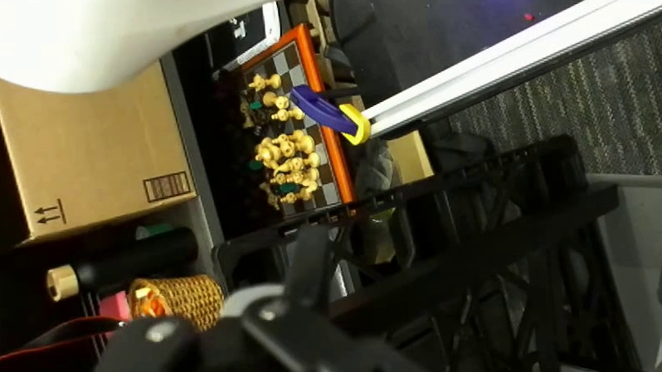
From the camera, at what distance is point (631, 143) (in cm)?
116.7

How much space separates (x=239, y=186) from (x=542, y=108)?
27.46 inches

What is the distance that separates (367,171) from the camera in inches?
54.79

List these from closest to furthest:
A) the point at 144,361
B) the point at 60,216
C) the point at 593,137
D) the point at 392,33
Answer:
1. the point at 144,361
2. the point at 392,33
3. the point at 60,216
4. the point at 593,137

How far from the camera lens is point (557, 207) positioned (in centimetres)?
108.5

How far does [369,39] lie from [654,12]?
28.5 cm

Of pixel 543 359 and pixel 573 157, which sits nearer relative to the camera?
pixel 543 359

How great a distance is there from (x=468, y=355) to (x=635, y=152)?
52.0cm

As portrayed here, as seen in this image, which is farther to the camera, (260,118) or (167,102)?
(260,118)

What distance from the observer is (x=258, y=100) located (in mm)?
1322

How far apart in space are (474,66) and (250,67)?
3.158 ft

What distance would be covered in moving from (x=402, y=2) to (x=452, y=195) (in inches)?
25.95

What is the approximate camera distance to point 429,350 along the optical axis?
1.19 meters

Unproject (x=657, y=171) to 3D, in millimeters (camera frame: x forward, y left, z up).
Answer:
(1140, -639, 29)

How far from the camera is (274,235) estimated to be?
3.267 feet

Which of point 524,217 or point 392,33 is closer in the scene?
point 392,33

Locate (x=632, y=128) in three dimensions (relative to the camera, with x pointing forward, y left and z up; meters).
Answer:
(1.160, -0.599, 0.114)

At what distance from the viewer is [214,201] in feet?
3.69

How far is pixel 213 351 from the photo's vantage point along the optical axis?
111mm

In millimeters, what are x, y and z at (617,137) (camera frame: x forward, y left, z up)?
(1189, -582, 98)

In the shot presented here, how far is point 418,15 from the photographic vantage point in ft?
1.79

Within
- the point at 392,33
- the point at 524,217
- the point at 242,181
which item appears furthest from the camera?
the point at 242,181

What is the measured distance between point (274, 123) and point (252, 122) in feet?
0.20
